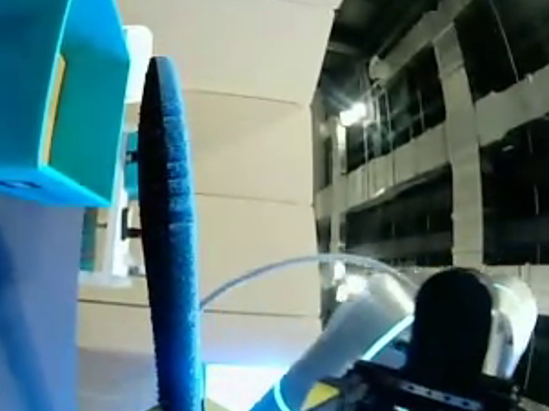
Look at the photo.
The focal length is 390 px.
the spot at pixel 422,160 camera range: 4.96 m.
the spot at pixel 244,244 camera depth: 2.46 m.
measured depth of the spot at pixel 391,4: 5.00 m.
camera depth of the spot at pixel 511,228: 3.72 m.
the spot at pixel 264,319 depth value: 2.25 m.
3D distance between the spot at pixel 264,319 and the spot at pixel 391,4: 4.96 m.
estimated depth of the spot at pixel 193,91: 2.79 m.
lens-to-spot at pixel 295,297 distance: 2.36 m.
